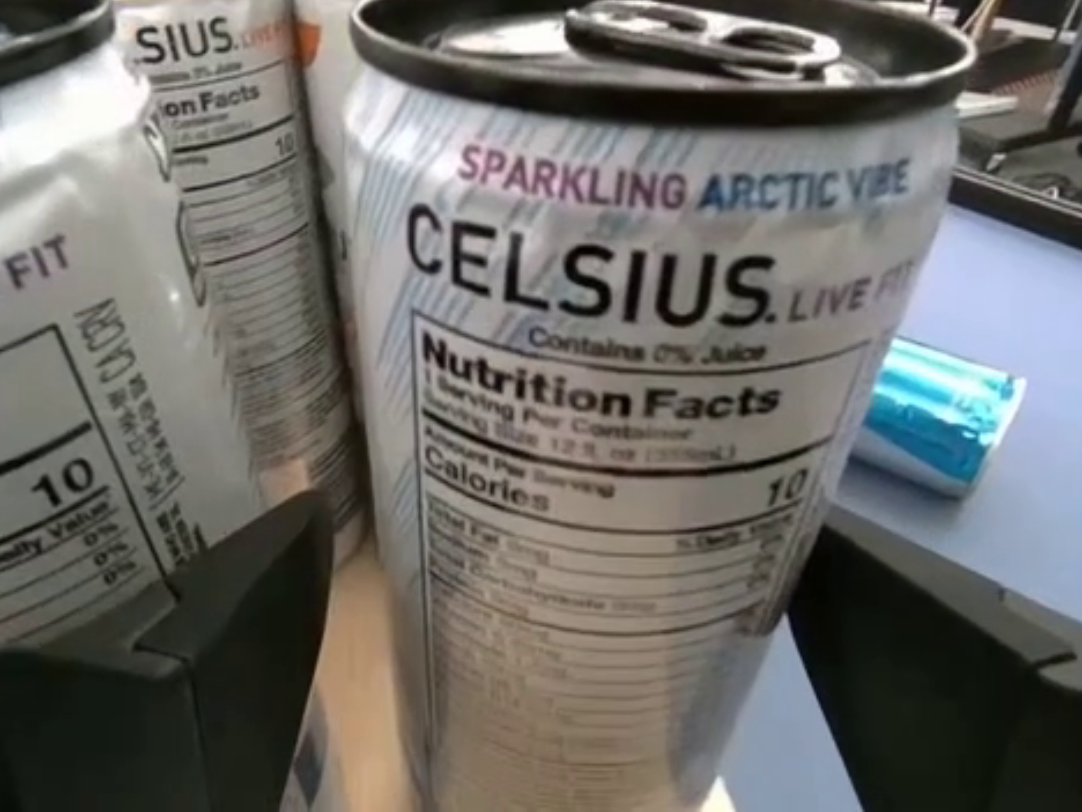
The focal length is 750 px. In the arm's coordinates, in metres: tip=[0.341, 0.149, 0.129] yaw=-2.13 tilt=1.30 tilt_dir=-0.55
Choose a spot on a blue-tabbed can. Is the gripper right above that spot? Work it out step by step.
Blue-tabbed can: at (944, 403)
Where the gripper would land: (571, 523)
Offset right in the image ~ 0.154 m
Offset up in the image ~ 0.148 m
Image right, in the arm's axes = (cos(yaw), sin(yaw)) = (cos(-2.13), sin(-2.13)) = (-0.531, -0.848)
Image up, in the arm's axes = (-sin(yaw), cos(yaw)) = (0.848, -0.531)
Move = offset right * image right + offset up * image up = 0.154 * (-0.531, -0.848) + 0.148 * (0.848, -0.531) = (0.044, -0.209) m
Goal = tip + move = (0.341, 0.149) + (0.044, -0.209) = (0.385, -0.060) m
Length of the move = sqrt(0.044**2 + (-0.209)**2) = 0.214 m
Lined up (within 0.02 m)? 0.214 >= 0.02, so no
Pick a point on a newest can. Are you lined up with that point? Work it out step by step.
Newest can: at (1, 452)
Where the gripper would land: (571, 523)
Offset right in the image ~ -0.051 m
Offset up in the image ~ -0.030 m (measured parallel to the ground, though from here the point appears above the landing spot)
Image right, in the arm's axes = (cos(yaw), sin(yaw)) = (cos(-2.13), sin(-2.13)) = (-0.531, -0.848)
Image up, in the arm's axes = (-sin(yaw), cos(yaw)) = (0.848, -0.531)
Move = offset right * image right + offset up * image up = -0.051 * (-0.531, -0.848) + (-0.030) * (0.848, -0.531) = (0.002, 0.059) m
Goal = tip + move = (0.341, 0.149) + (0.002, 0.059) = (0.343, 0.208) m
Length of the move = sqrt(0.002**2 + 0.059**2) = 0.059 m
Lined up (within 0.02 m)? 0.059 >= 0.02, so no
